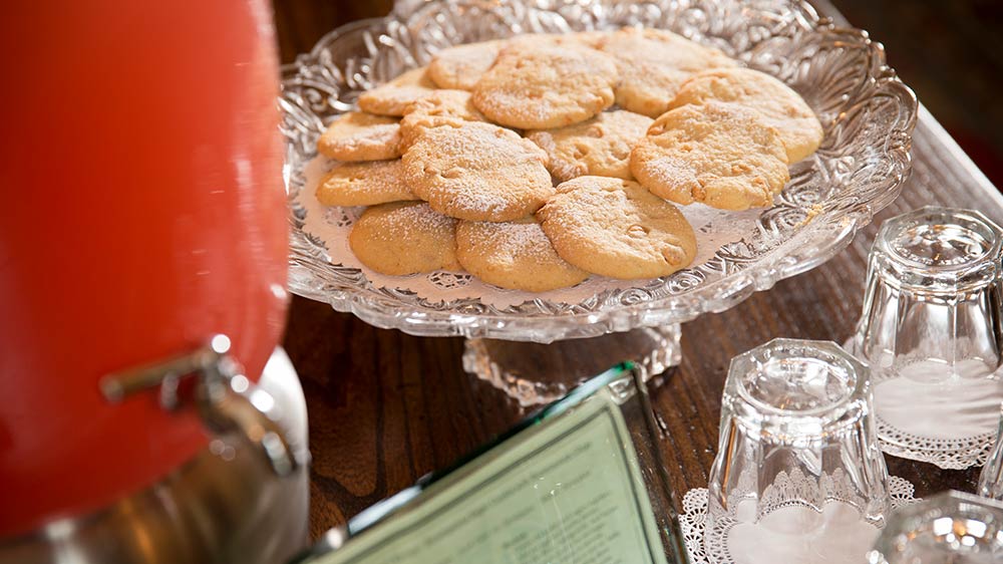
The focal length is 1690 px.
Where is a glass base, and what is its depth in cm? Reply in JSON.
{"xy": [568, 360], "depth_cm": 85.1}
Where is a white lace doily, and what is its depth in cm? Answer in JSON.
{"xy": [465, 285], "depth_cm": 78.3}
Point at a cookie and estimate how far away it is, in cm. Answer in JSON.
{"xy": [617, 229], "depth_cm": 78.1}
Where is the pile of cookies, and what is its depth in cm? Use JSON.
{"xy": [561, 157], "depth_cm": 83.5}
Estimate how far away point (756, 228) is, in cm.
80.8
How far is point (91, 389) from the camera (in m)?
0.55
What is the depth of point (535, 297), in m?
0.77
